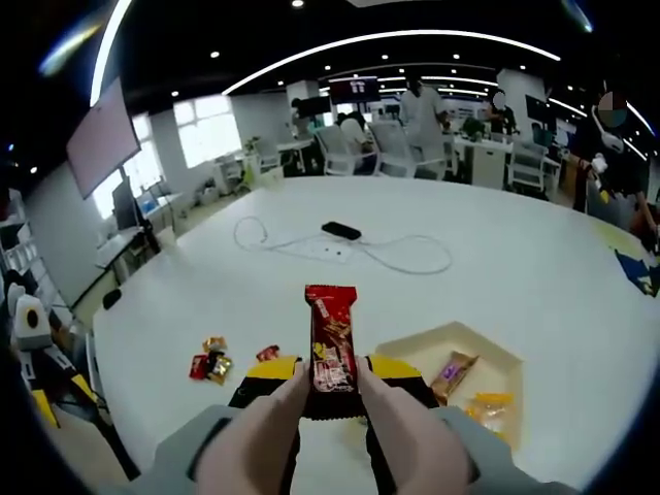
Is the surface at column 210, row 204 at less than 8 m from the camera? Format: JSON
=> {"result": true}
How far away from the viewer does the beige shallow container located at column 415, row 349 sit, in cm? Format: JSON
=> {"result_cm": 24.6}
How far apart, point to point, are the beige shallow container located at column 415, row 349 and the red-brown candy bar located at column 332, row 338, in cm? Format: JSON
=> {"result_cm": 18.2}
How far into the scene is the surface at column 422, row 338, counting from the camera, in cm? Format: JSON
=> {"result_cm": 24.6}
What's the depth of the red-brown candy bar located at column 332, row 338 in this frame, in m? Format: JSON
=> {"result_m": 0.116}
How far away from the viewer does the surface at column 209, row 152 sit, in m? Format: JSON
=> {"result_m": 4.167}
